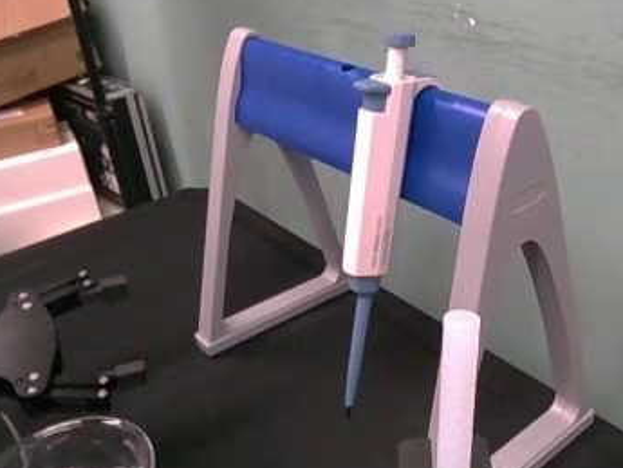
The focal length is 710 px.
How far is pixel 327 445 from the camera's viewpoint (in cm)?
53.5

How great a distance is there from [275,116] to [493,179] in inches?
8.59

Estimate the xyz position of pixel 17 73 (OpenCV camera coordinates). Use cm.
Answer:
(-70.1, -38.8, 178.3)

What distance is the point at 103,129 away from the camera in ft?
3.99

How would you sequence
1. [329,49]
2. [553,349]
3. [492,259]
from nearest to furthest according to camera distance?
[492,259] < [553,349] < [329,49]

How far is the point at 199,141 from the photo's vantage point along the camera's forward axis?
1626mm

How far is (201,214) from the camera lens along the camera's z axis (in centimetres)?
89.3

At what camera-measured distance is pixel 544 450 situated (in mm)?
481

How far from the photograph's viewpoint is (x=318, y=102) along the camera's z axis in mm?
486

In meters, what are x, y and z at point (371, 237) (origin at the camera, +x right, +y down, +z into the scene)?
(0.036, 0.002, 0.421)

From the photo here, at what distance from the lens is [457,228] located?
99.1 centimetres

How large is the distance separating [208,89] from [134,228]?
2.206 ft

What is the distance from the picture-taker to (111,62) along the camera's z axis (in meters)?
1.89

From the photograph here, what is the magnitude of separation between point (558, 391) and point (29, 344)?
36.5cm

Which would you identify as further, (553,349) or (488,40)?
(488,40)

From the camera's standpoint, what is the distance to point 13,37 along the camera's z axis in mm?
1714

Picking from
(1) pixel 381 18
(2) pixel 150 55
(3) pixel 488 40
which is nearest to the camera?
(3) pixel 488 40

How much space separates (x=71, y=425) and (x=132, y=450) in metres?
0.04

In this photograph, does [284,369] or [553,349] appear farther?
[284,369]

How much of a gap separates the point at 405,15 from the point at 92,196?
1.12 metres

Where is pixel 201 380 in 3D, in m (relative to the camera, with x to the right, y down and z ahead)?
(-0.091, 0.123, 0.620)

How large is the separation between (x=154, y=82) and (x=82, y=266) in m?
0.98

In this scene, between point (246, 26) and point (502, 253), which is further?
point (246, 26)
